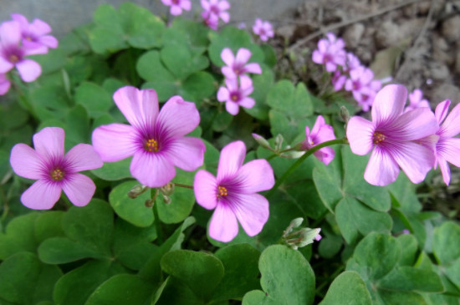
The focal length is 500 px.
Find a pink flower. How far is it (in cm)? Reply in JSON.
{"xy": [151, 136], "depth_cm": 8.8}
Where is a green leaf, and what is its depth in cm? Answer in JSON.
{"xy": [194, 270], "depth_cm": 9.5}
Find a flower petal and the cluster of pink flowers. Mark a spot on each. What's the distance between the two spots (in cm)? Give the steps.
Flower petal: pixel (152, 169), depth ≈ 8.1 cm
Cluster of pink flowers: pixel (346, 70), depth ≈ 15.7 cm
Difference across the image ≈ 5.7 cm
Depth difference = 15.7 − 8.1 = 7.6 cm
Straight-line distance = √(difference across the image² + depth difference²) = √(5.7² + 7.6²) = 9.5 cm
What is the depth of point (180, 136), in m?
0.09
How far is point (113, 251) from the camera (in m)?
0.11
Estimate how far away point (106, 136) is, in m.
0.08
